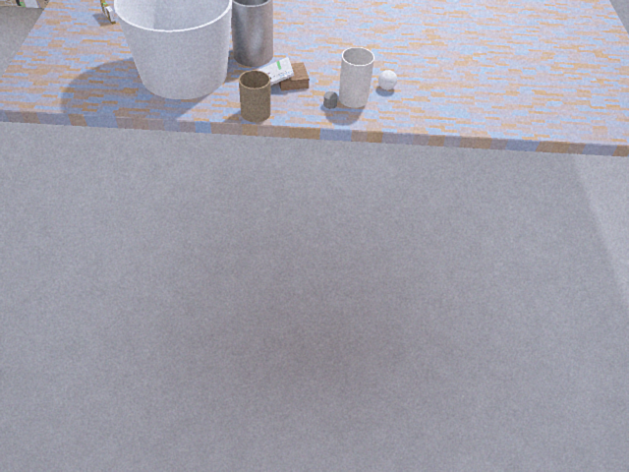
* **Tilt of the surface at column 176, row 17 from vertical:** 8°
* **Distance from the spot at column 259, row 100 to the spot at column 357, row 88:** 196 millimetres
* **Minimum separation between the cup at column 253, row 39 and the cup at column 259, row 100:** 127 millimetres
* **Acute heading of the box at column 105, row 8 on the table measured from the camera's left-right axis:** 57°
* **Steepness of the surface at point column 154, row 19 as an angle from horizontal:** 82°
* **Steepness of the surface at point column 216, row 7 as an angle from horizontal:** 83°
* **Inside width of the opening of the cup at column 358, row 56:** 60 millimetres
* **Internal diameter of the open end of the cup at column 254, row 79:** 55 millimetres
